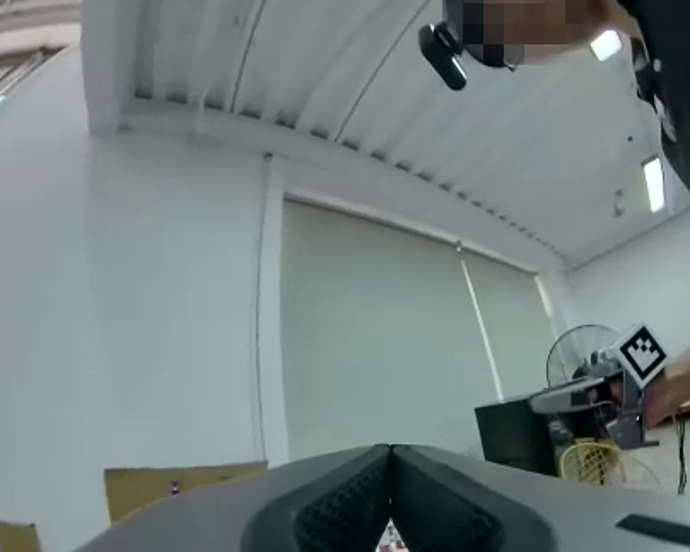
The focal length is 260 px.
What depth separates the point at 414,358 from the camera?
5.510 feet

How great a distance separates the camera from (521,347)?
2.315m

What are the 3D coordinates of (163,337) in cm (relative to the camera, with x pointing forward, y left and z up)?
(97.3, 77.0, -23.1)

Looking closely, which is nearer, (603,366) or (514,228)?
(603,366)

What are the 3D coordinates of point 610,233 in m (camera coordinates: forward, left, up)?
(2.823, -4.099, 0.864)

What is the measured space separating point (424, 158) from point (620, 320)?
3.845 meters

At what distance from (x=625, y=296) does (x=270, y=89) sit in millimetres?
5040

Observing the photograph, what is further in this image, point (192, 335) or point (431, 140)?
point (431, 140)

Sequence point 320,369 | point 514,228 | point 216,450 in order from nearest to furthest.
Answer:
point 216,450 → point 320,369 → point 514,228

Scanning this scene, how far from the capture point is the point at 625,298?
255.4 cm

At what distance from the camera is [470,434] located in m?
1.539

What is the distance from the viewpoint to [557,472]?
74.2 centimetres

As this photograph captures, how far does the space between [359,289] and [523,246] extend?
8.348 feet

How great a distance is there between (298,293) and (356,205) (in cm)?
93.3

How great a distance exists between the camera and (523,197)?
2446 millimetres

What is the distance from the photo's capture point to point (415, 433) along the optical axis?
1395 millimetres

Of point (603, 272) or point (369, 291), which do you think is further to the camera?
point (603, 272)

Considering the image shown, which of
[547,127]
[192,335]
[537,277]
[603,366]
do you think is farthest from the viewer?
[537,277]

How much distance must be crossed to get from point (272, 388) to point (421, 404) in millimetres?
1019

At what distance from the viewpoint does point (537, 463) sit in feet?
2.715

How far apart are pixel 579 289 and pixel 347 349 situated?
4294 millimetres

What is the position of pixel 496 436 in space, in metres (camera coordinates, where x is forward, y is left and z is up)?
(1.081, -0.815, -0.872)

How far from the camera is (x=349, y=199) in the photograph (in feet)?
6.803
